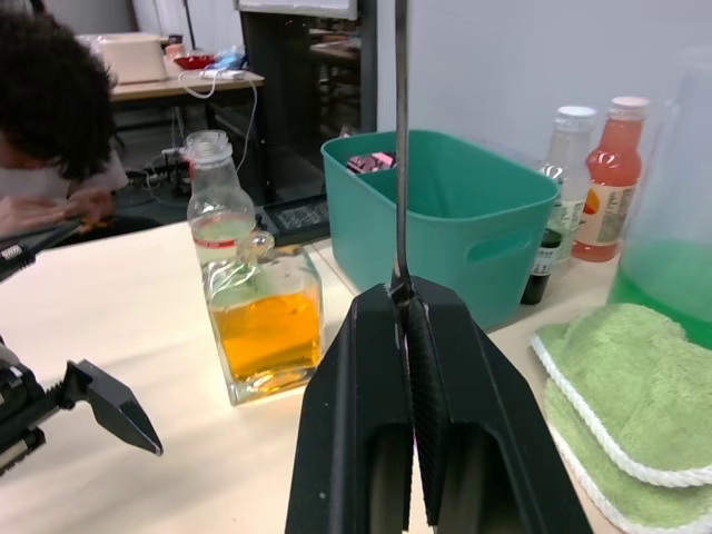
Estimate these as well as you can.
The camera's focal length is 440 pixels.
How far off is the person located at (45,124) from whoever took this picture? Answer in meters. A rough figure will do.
About 0.75 meters from the camera.
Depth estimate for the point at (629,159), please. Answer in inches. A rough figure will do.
About 20 inches.
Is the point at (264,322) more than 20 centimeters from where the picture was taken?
Yes.
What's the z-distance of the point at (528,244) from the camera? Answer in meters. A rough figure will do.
Maybe 0.41 meters.
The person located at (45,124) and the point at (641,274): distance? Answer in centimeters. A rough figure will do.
My estimate is 91 centimeters.
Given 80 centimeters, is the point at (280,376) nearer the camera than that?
Yes.
